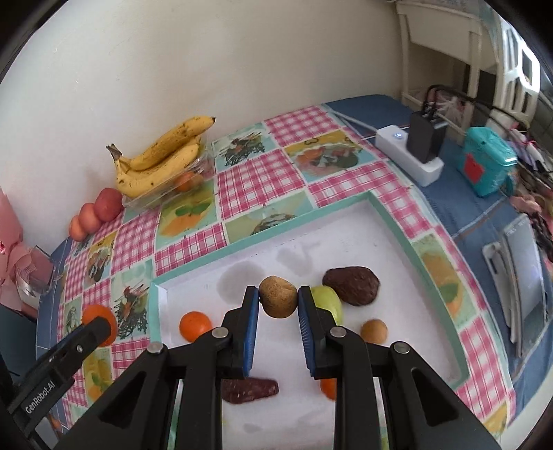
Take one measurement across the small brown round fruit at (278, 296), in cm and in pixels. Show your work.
Real span ≈ 2.4 cm
Edge pixels: (278, 277), (278, 318)
Span in pixels = 318 − 277 = 41 px
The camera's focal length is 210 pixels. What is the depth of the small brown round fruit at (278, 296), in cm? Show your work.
Depth = focal length × real span / span in pixels = 210 × 2.4 / 41 = 12.3 cm
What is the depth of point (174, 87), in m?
0.30
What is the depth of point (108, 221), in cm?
38.2
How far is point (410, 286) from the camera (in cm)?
18.1
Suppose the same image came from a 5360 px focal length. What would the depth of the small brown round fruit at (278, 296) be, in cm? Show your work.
Depth = focal length × real span / span in pixels = 5360 × 2.4 / 41 = 313.8 cm
